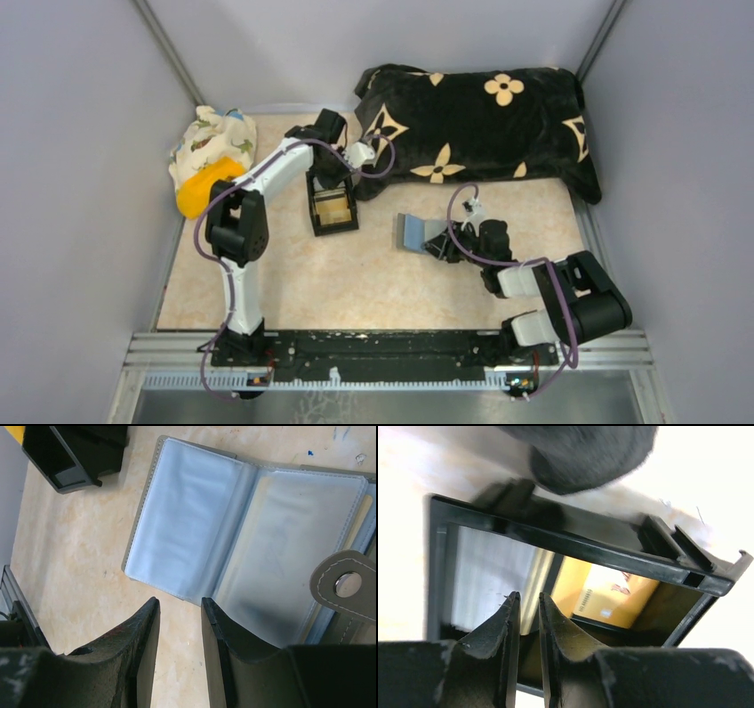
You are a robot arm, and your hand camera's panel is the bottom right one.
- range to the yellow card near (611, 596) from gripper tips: 9 centimeters
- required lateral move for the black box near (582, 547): right
